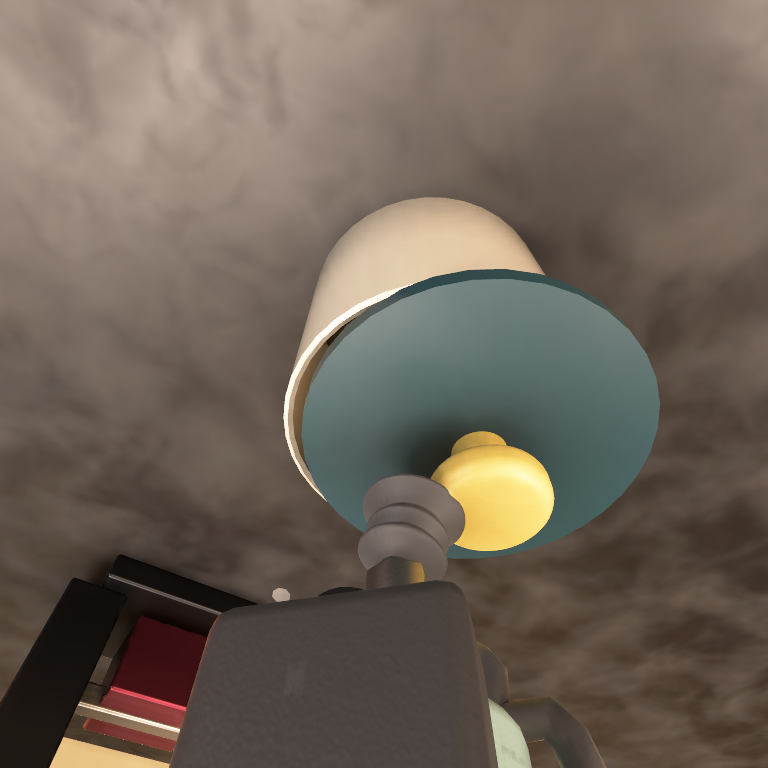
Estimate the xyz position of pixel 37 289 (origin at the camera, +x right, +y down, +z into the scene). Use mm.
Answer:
(-136, -37, 210)

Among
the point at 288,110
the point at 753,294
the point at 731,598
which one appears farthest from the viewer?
the point at 731,598

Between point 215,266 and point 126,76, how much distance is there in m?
0.065

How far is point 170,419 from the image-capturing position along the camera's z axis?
24.5cm

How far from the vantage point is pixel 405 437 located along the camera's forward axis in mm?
141

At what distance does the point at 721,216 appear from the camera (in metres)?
0.193

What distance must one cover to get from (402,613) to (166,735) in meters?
0.296

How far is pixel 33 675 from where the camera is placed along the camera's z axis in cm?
24.3

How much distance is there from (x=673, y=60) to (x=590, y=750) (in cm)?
18.7

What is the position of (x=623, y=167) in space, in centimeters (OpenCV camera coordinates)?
(8.2, -7.4, 18.4)

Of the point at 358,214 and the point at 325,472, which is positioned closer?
the point at 325,472

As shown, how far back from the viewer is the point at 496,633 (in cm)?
33.6

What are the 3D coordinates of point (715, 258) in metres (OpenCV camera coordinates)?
(0.124, -0.047, 0.201)

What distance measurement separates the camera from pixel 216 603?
305 millimetres

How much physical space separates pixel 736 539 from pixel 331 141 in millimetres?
284

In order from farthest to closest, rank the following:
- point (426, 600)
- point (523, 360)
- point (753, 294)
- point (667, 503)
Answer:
1. point (667, 503)
2. point (753, 294)
3. point (523, 360)
4. point (426, 600)

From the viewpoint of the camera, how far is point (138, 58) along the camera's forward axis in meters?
0.167

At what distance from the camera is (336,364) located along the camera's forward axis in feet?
0.436

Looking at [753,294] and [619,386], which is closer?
[619,386]

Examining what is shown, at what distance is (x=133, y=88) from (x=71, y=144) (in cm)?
3.0

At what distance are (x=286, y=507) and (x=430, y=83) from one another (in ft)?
0.660

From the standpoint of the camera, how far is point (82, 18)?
0.162m

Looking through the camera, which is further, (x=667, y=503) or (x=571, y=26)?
(x=667, y=503)
